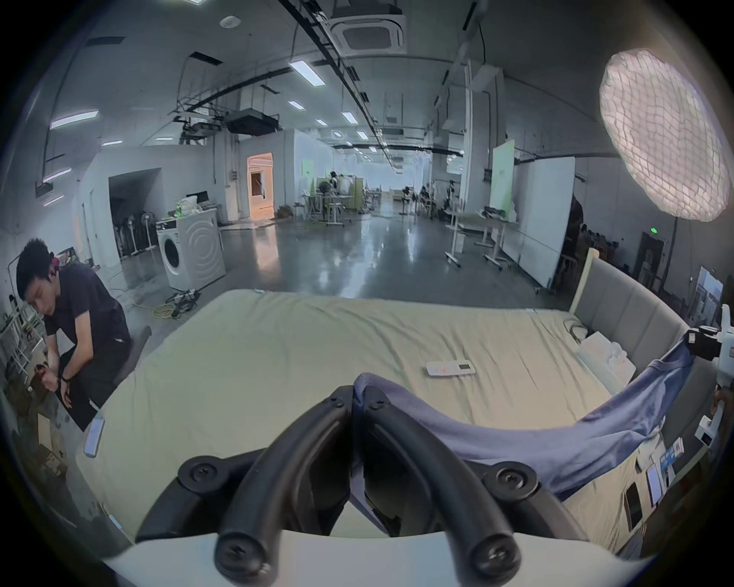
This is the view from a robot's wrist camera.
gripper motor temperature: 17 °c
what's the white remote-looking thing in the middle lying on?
a bed with a pale yellowish sheet
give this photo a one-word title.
workshop
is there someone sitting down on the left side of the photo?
yes, a person in dark clothes is sitting there.
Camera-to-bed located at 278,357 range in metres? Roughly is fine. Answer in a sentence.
The camera is 0.6 metres from the bed located at 278,357.
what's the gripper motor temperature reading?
17 °c
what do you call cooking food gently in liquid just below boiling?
simmering
